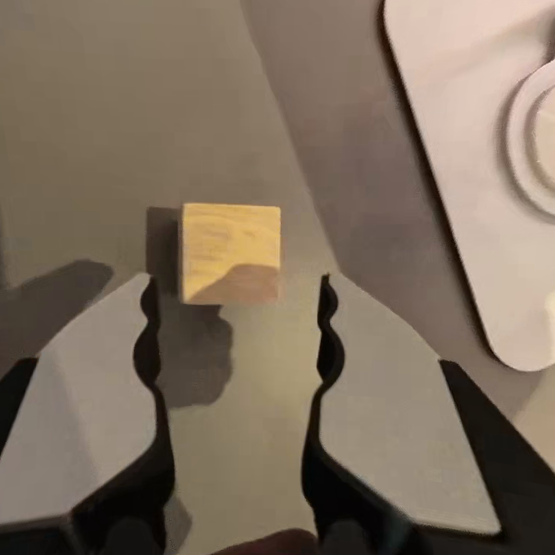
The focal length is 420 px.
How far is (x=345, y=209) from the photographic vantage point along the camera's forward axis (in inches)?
8.65

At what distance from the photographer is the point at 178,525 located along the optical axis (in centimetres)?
19.0

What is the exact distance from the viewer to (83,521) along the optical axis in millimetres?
57

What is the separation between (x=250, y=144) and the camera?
0.206m

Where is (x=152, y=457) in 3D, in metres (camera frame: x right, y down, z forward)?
(-0.021, 0.030, 0.066)

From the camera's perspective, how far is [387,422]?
0.077 metres

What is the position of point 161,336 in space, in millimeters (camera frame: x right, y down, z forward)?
(-56, 29, 191)

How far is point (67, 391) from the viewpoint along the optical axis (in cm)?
7.7

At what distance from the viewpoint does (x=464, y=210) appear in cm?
23.4

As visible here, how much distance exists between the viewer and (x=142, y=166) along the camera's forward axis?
19.1 cm

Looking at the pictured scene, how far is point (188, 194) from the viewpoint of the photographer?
7.76 inches

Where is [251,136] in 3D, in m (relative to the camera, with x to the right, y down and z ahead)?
(-0.014, -0.067, 0.207)
